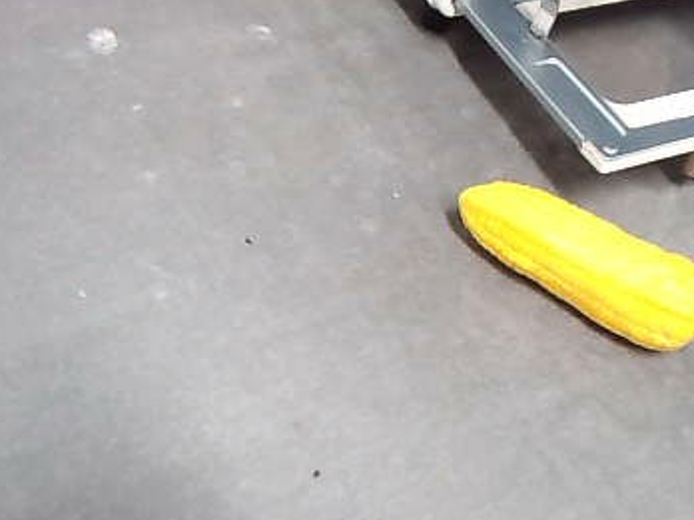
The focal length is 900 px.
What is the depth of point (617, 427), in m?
0.42
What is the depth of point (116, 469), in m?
0.37
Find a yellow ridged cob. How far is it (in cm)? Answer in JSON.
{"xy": [641, 289], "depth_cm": 41.4}
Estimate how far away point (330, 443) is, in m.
0.39
